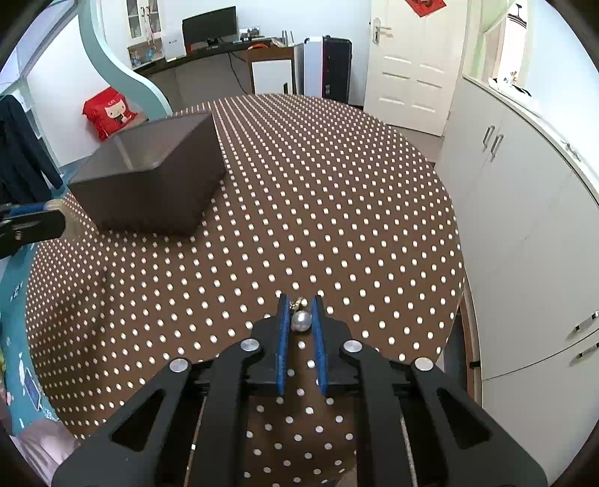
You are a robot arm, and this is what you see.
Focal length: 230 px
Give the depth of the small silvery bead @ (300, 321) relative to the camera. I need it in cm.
12.3 cm
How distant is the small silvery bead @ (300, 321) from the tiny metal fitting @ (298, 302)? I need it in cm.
1.5 cm
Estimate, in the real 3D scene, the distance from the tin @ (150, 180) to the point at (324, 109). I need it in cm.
29.6 cm
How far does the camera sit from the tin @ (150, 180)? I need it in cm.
12.7 cm
